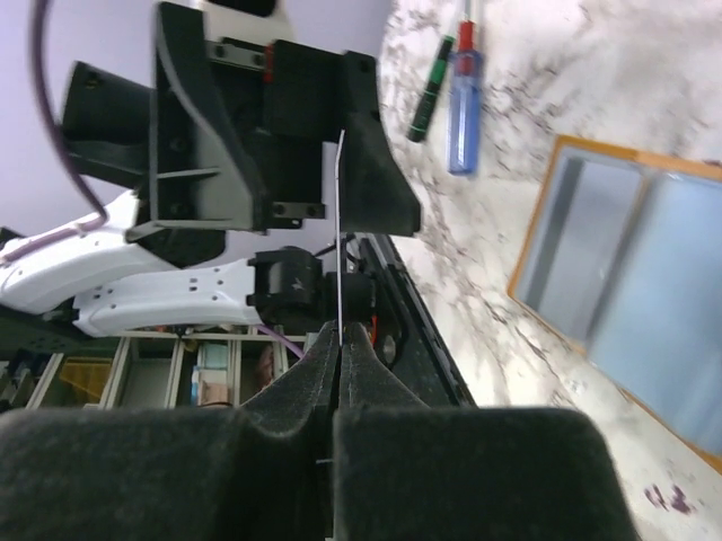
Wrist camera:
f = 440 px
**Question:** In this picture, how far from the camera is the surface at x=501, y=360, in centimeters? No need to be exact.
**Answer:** 30 centimeters

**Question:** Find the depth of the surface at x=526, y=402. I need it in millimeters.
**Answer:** 277 millimeters

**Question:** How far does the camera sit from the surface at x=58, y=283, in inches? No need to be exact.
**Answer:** 16 inches

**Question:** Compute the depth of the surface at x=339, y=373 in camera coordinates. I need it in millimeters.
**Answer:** 99 millimeters

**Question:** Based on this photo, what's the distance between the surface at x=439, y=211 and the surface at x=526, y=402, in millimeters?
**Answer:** 195 millimeters

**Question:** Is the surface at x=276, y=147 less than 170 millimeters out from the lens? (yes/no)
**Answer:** No

